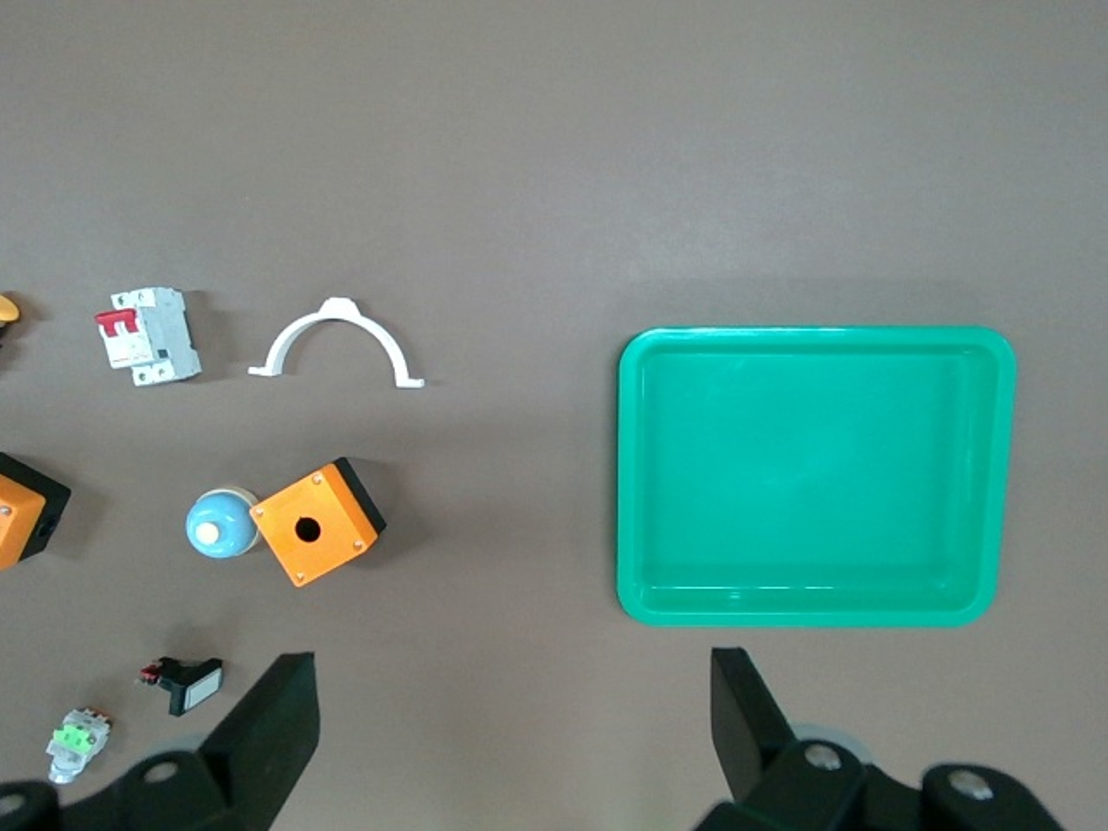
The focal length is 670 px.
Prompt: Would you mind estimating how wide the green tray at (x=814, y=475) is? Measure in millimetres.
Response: The green tray at (x=814, y=475) is approximately 329 mm in width.

